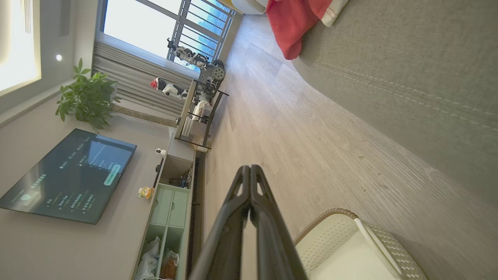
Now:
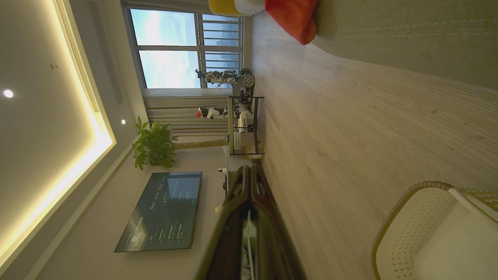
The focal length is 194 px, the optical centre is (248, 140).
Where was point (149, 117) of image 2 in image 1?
[93, 65]
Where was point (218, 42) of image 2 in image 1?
[201, 22]
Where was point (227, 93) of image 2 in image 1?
[193, 76]
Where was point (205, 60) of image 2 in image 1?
[181, 34]
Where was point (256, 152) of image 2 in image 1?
[203, 145]
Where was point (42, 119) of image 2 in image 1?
out of view
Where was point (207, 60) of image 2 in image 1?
[183, 34]
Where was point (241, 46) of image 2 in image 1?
[222, 37]
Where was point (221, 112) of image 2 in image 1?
[180, 93]
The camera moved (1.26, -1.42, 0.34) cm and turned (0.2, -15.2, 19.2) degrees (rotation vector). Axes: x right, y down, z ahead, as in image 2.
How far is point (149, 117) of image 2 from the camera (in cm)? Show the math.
Same point in image 1: (93, 65)
Lens distortion: small
Without the rotation = (93, 65) rotated by (-0.2, 15.2, -19.2) degrees = (151, 116)
Disparity in x = 151 − 149 = 2 px, too small to triangulate
Depth by eye ≈ 394.1 cm
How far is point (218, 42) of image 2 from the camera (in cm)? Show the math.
Same point in image 1: (201, 22)
Lens distortion: small
Without the rotation = (201, 22) rotated by (-0.2, 15.2, -19.2) degrees = (219, 42)
Disparity in x = 219 − 218 = 1 px, too small to triangulate
Depth by eye ≈ 362.7 cm
